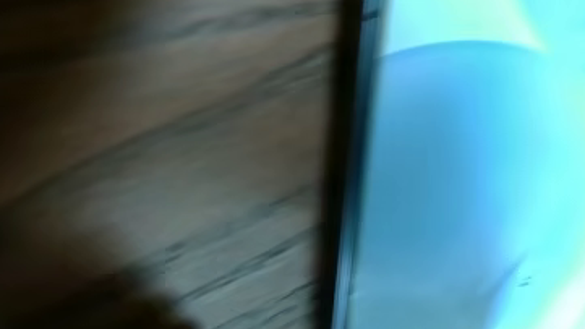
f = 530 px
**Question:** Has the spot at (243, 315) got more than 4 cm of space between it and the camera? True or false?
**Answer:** true

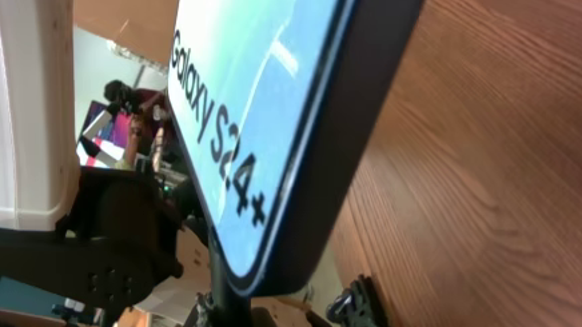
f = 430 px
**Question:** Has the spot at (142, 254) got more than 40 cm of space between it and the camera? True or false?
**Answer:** false

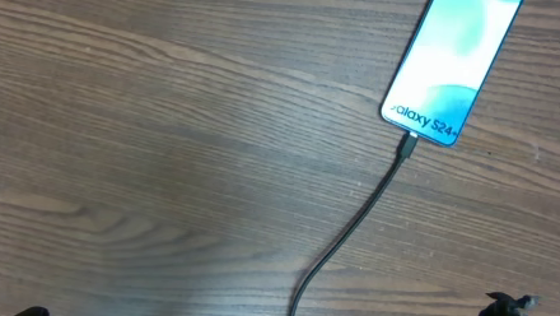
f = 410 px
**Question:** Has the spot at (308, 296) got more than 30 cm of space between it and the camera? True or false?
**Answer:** true

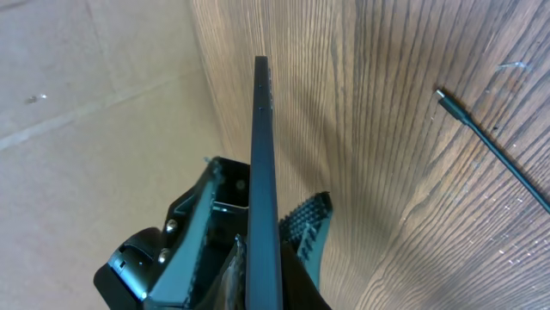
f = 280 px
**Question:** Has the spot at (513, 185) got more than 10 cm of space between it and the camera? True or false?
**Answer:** true

